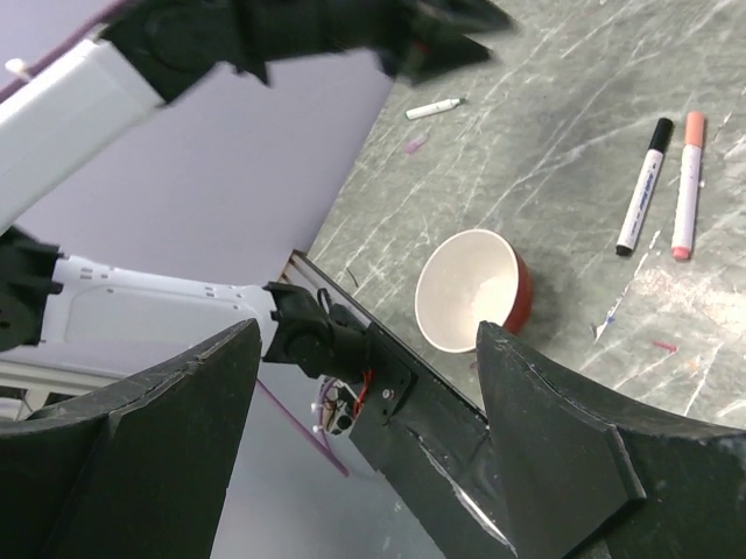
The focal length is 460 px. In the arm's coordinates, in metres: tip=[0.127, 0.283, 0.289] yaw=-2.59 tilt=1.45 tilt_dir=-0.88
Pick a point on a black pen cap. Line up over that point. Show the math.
Black pen cap: at (664, 128)
Spot straight below the gripper: (679, 437)
Error right in the image: about 0.061 m (measured parallel to the ground, though from here the point appears left of the landing spot)
Error up in the image: about 0.240 m
Image right, in the arm's axes = (cos(yaw), sin(yaw)) = (cos(-2.59), sin(-2.59)) = (-0.852, -0.524)
Image up, in the arm's axes = (-sin(yaw), cos(yaw)) = (0.524, -0.852)
Move = error right * image right + error up * image up = 0.061 * (-0.852, -0.524) + 0.240 * (0.524, -0.852) = (0.074, -0.236) m
Goal = tip + move = (0.127, 0.283) + (0.074, -0.236) = (0.201, 0.047) m
Distance to move = sqrt(0.074^2 + (-0.236)^2) = 0.247 m
Already lined up (within 0.02 m)? 0.247 >= 0.02, so no
